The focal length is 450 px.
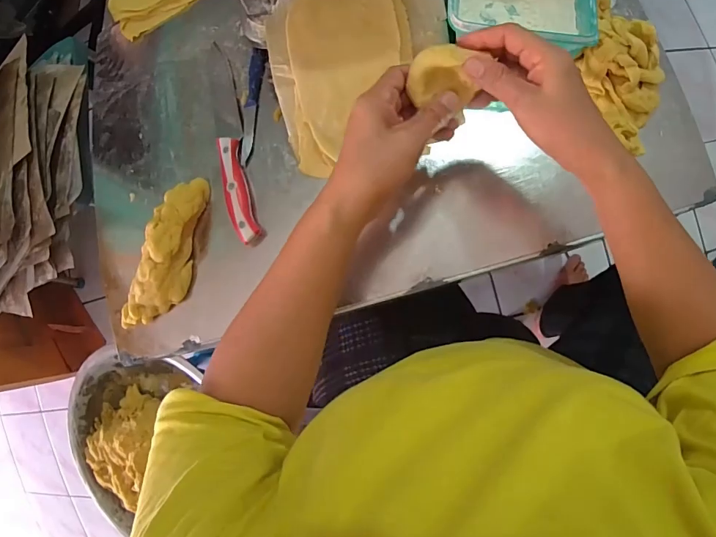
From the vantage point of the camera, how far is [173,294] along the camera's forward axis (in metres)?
0.437

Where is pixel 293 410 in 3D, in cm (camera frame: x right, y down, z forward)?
(-5.2, 10.8, 33.3)

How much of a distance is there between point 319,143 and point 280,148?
0.051 m

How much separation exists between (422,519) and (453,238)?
28.8 centimetres

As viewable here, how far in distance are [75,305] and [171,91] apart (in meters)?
0.967

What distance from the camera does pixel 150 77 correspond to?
0.474 meters

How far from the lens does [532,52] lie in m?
0.253

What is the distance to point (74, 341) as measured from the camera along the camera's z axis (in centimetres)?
113.6

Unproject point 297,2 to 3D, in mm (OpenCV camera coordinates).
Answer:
(-69, -256, 382)

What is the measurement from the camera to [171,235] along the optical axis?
414mm

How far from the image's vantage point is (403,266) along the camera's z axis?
42.9cm

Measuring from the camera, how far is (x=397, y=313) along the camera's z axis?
516 millimetres

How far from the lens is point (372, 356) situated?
50.6cm

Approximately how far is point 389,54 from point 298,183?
15.3cm

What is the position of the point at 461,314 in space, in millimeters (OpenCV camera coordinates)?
(131, 59, 564)

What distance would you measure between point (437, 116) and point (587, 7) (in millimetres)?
209

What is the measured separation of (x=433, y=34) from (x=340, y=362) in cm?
36.8

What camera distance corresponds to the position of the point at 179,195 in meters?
0.429
